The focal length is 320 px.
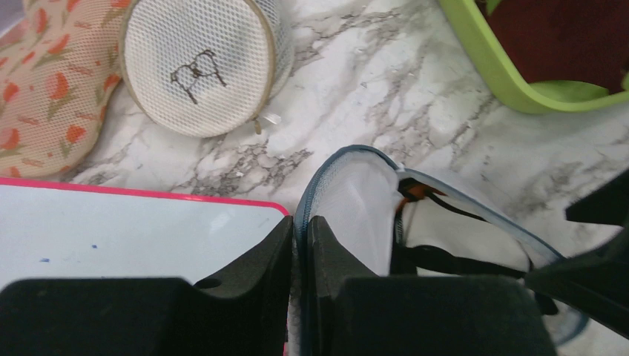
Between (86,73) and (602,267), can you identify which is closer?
(602,267)

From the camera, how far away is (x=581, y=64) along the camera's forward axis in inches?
13.19

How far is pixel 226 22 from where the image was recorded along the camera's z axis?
0.302m

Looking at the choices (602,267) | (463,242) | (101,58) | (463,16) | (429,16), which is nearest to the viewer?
(602,267)

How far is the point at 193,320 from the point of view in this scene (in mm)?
37

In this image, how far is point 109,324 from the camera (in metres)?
0.031

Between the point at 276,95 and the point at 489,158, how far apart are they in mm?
263

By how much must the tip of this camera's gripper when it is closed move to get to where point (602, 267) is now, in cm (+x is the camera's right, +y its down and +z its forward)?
(18.0, 3.3, 4.4)

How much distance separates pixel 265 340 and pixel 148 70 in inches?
13.31

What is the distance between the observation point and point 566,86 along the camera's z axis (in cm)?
36.1

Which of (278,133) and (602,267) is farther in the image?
(278,133)

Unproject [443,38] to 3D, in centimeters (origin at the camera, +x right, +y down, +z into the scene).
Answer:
(15.4, -17.5, 38.9)

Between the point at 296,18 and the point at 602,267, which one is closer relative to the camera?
the point at 602,267

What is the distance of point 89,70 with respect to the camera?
13.91 inches

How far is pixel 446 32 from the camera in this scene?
0.390m

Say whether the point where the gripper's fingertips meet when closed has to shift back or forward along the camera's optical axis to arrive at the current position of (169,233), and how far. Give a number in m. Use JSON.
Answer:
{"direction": "forward", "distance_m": 0.149}

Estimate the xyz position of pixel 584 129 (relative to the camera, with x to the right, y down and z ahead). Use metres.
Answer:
(0.307, -0.061, 0.366)

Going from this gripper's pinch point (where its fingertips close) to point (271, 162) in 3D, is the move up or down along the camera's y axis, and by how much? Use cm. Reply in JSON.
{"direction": "up", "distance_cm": 4.3}

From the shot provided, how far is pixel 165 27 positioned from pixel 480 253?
1.222 ft

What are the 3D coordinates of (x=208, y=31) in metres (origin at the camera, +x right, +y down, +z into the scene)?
(-0.104, -0.144, 0.304)

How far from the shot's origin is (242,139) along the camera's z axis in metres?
0.391

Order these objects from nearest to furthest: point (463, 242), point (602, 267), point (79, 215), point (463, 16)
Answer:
point (602, 267) → point (79, 215) → point (463, 242) → point (463, 16)

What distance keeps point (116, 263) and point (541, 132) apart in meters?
0.461

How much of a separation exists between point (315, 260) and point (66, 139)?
1.298 feet

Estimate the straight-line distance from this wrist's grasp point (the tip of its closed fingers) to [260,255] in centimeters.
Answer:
5.5

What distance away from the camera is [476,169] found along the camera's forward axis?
14.51 inches

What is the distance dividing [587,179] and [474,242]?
180 millimetres
